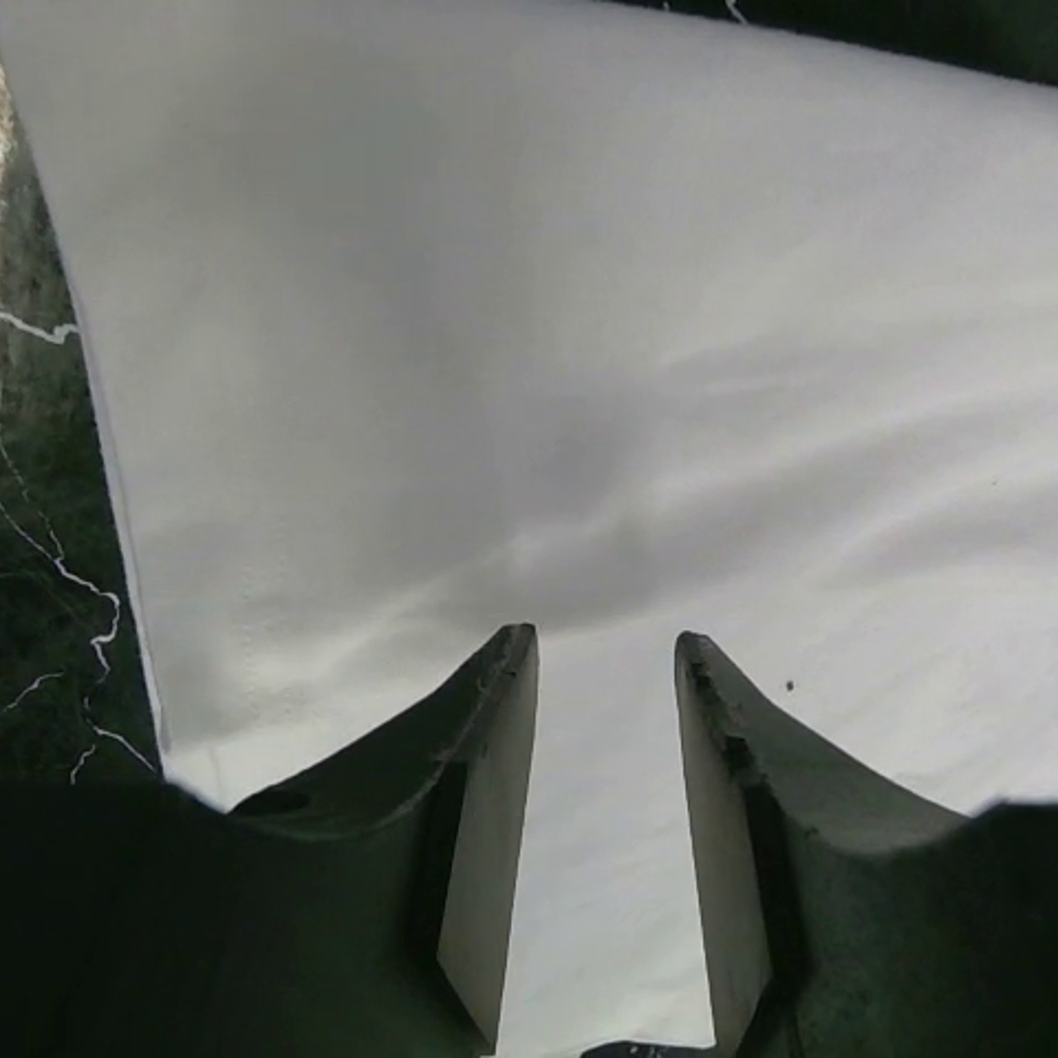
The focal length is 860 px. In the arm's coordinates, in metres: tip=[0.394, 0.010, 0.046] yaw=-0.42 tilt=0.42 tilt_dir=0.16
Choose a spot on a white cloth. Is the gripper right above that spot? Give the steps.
White cloth: pixel (620, 329)
Going straight down, the gripper lands at: (546, 534)
Error right in the picture: about 0.015 m
Error up in the picture: about 0.043 m
Picture right, in the arm's axes = (cos(yaw), sin(yaw)) = (cos(-0.42), sin(-0.42)) = (0.913, -0.408)
Picture up, in the arm's axes = (-sin(yaw), cos(yaw)) = (0.408, 0.913)
Move = error right * picture right + error up * picture up = 0.015 * (0.913, -0.408) + 0.043 * (0.408, 0.913) = (0.031, 0.033) m
Target = tip + move = (0.394, 0.010) + (0.031, 0.033) = (0.425, 0.043) m
Length of the move = sqrt(0.031^2 + 0.033^2) = 0.045 m
Lined up (within 0.02 m)? 0.045 >= 0.02, so no
